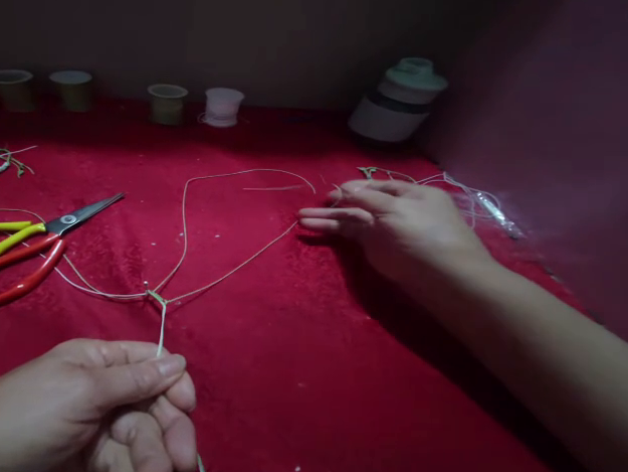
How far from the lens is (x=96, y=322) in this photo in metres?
0.174

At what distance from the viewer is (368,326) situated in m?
0.254

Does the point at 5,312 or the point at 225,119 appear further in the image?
the point at 225,119

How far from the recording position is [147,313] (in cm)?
19.2

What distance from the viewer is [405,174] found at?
423mm

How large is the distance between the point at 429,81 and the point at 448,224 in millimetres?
274

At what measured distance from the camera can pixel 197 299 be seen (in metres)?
0.215

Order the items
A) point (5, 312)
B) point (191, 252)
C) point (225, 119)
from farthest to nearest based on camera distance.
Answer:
point (225, 119) > point (191, 252) > point (5, 312)

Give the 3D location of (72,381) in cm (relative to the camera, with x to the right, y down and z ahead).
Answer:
(-9.7, 8.1, 10.9)

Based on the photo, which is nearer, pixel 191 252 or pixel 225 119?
pixel 191 252

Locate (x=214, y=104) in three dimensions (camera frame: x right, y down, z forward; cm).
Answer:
(-11.8, -21.6, 37.2)

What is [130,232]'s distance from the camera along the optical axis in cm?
23.0

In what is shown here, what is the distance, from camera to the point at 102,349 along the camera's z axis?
137mm

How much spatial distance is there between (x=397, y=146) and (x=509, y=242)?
0.196m

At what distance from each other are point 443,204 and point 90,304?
24.6 cm

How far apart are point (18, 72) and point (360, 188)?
0.419 meters

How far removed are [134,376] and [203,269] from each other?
0.374 ft

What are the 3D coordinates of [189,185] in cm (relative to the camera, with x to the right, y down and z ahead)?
(-11.9, -6.7, 29.2)

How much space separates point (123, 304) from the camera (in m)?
0.191

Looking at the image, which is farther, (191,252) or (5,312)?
(191,252)

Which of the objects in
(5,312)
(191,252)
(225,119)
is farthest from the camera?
(225,119)

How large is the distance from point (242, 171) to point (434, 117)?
0.854 feet

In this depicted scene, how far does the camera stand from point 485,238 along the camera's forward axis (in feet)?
1.205
